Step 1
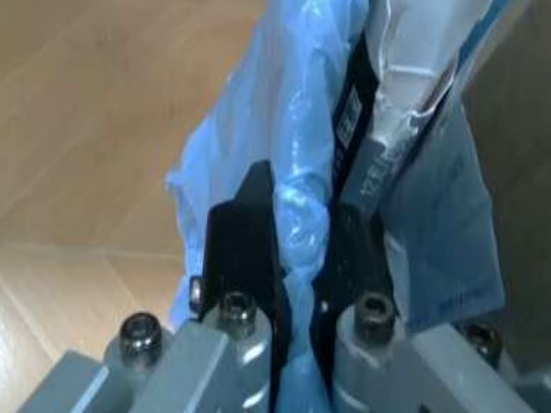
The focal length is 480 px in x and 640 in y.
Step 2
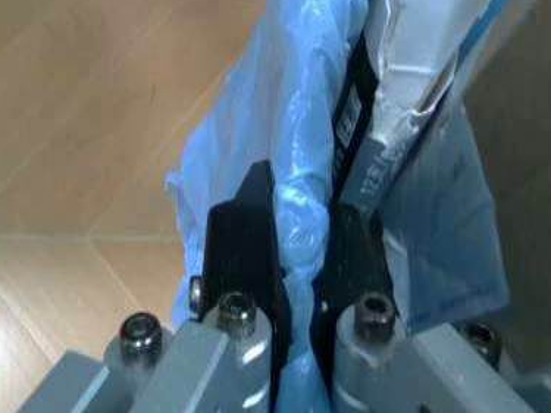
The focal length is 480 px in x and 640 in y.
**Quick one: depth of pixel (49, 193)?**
0.777 m, roughly.

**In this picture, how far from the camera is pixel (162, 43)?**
Around 0.908 m.

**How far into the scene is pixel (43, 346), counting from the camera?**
It's 0.725 m away.

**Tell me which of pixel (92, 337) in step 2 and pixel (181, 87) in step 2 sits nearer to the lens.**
It's pixel (92, 337) in step 2.

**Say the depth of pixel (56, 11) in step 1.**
Around 0.853 m.

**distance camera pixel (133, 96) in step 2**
Pixel (133, 96) in step 2 sits about 0.865 m away.

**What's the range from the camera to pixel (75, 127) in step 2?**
Maybe 0.815 m.

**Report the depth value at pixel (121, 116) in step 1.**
It's roughly 0.856 m from the lens.

